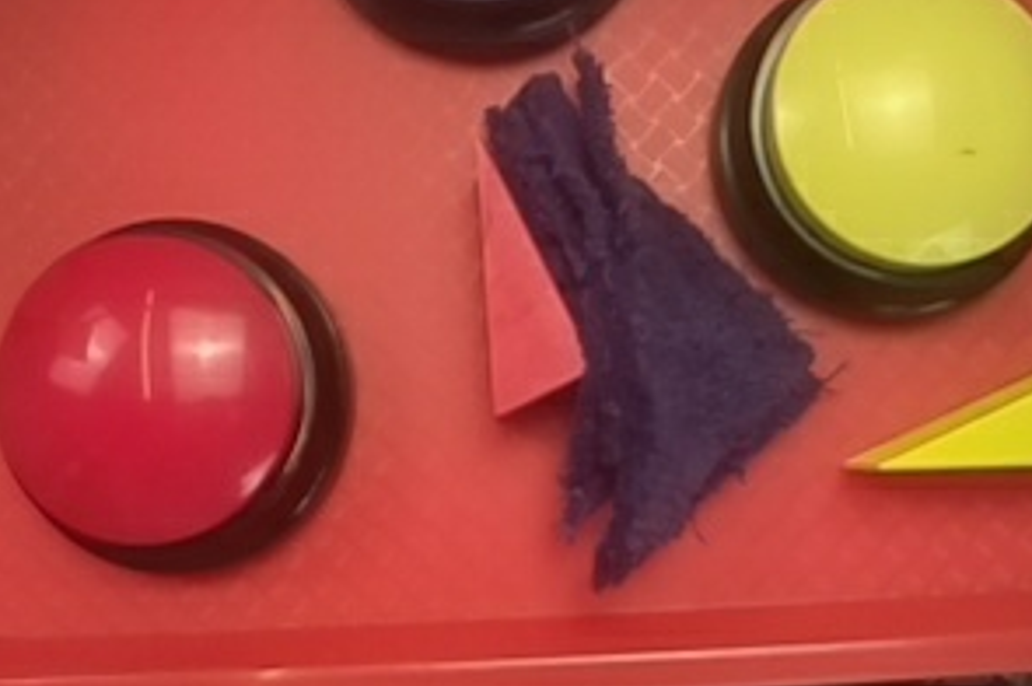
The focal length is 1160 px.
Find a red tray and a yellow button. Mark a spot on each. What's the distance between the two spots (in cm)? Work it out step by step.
Red tray: pixel (19, 15), depth ≈ 28.9 cm
Yellow button: pixel (914, 120), depth ≈ 25.7 cm
Offset in the image plane ≈ 22.1 cm
Depth offset = 28.9 - 25.7 = 3.2 cm
Distance = √(offset in the image plane² + depth offset²) = √(22.1² + 3.2²) = 22.3 cm
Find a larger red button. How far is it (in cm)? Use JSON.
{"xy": [159, 379], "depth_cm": 25.1}
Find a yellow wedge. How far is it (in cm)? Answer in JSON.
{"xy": [1012, 421], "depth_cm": 26.0}
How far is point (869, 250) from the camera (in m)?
0.261
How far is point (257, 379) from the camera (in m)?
0.256
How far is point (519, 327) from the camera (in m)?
0.262
